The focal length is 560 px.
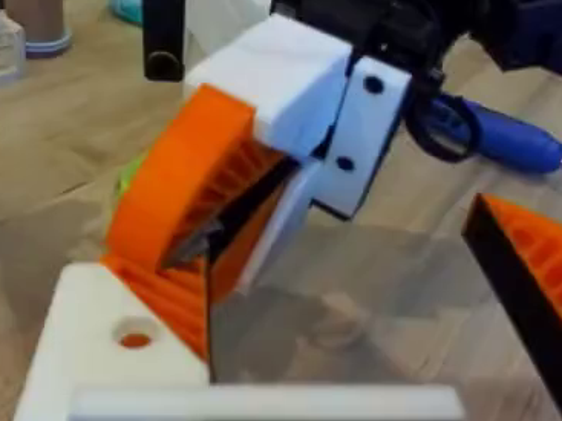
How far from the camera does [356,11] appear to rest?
0.197m

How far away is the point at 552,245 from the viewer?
15.9 cm

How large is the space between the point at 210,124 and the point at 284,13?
0.248 ft

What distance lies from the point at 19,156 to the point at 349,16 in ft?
1.085

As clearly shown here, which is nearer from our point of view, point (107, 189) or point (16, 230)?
point (16, 230)

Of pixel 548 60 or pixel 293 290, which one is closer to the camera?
pixel 548 60

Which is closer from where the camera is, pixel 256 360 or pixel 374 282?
pixel 256 360

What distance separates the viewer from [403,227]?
488 mm

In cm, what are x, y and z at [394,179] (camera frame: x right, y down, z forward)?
(10.5, -2.9, 54.3)

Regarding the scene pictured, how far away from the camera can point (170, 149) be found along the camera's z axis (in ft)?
0.502

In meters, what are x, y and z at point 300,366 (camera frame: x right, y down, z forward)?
(0.011, 0.095, 0.349)

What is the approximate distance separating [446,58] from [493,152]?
275 millimetres

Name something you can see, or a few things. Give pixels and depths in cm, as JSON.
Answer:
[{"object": "holder", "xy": [35, 13], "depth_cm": 52.9}]

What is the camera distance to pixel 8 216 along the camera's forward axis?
0.375 metres

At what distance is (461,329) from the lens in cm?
41.2

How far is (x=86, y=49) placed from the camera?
592mm

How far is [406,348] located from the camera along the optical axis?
38.4cm

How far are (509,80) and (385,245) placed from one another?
1.563 feet
